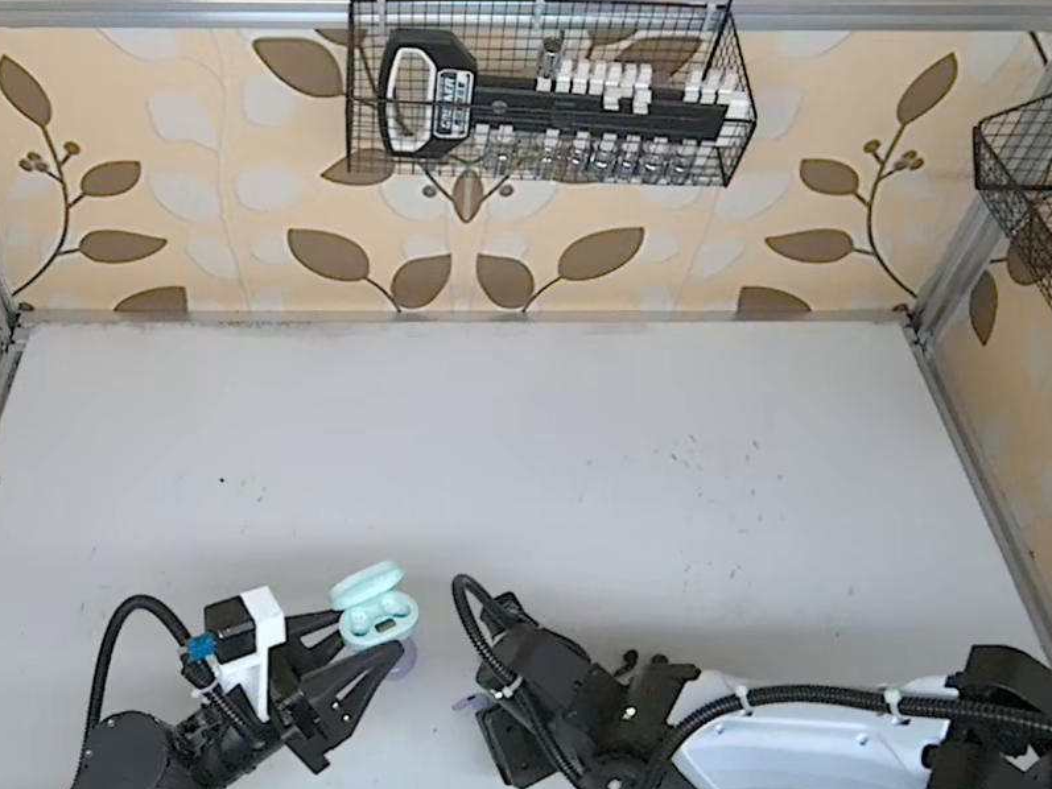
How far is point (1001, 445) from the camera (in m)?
1.140
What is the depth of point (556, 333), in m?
1.221
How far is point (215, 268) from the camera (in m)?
1.210
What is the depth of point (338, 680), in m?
0.675
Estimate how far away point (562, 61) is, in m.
0.818
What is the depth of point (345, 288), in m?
1.233
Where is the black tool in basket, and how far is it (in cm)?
(434, 96), 84.8 cm
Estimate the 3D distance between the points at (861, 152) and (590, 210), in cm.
29.8
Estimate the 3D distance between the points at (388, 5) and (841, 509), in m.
0.703
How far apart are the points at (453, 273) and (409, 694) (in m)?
0.534
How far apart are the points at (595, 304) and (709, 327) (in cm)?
14.4
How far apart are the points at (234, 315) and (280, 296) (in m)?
0.068
